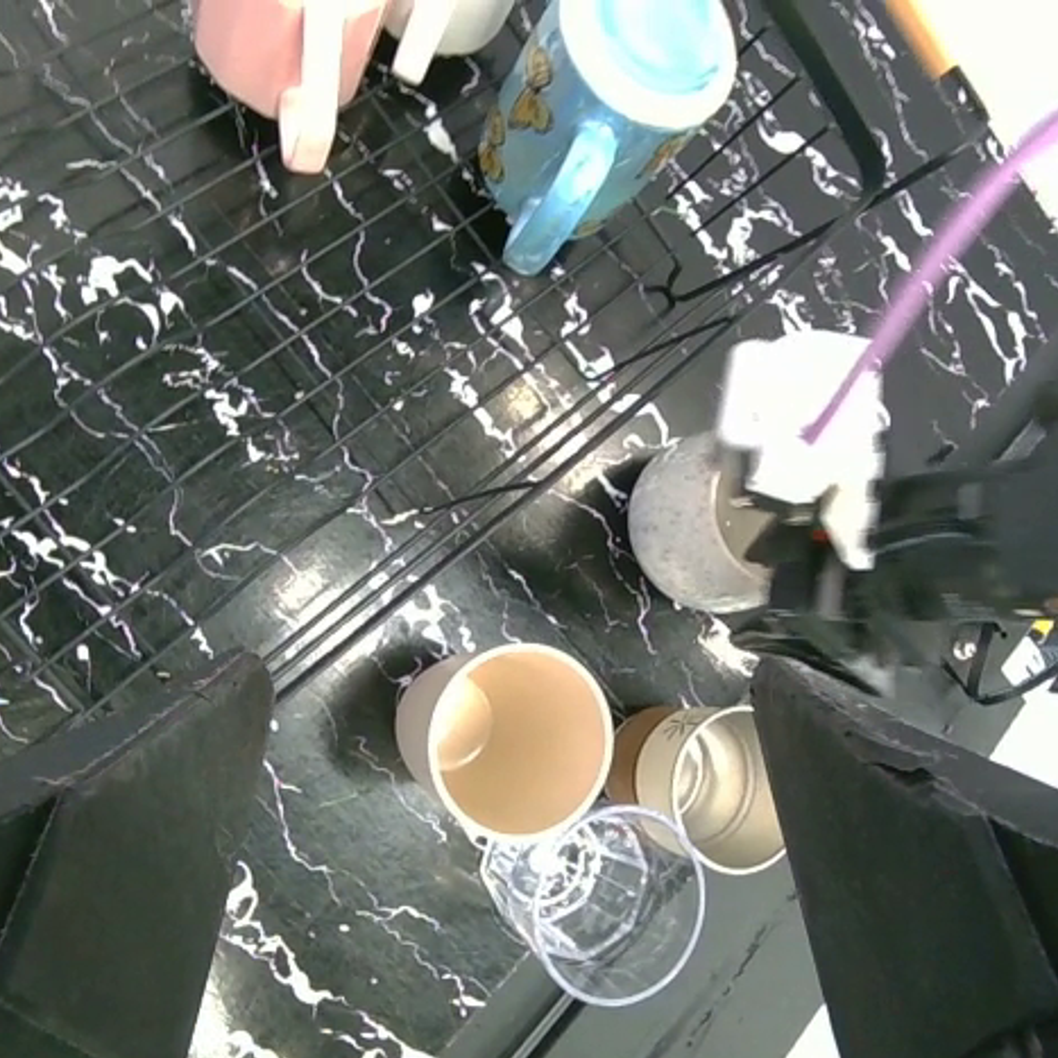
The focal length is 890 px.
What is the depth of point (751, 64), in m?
0.570
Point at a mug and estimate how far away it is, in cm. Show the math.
Pixel: (617, 80)
Opposite edges: (524, 47), (656, 172)
Size in pixels = √((656 - 524)² + (172 - 47)²) = 182 px
Actual size ≈ 7.9 cm
Distance = focal length · actual size / size in pixels = 890 · 7.9 / 182 = 38.6 cm
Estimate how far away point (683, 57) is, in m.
0.367
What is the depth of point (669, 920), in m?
0.480
